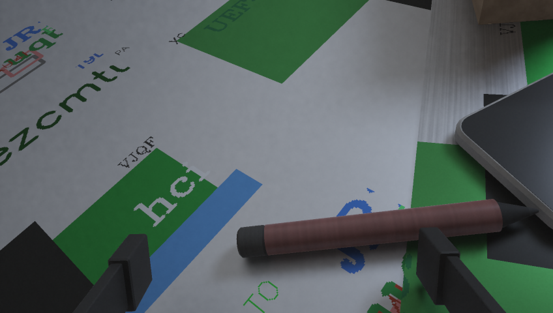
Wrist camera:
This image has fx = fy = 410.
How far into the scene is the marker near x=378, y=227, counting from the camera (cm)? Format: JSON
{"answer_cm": 15.8}
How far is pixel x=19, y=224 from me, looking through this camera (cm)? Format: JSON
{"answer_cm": 21.2}
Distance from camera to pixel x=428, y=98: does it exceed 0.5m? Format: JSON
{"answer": false}
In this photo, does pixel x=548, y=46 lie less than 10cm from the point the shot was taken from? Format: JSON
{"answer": false}
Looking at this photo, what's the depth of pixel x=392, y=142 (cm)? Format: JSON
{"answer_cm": 19.8}
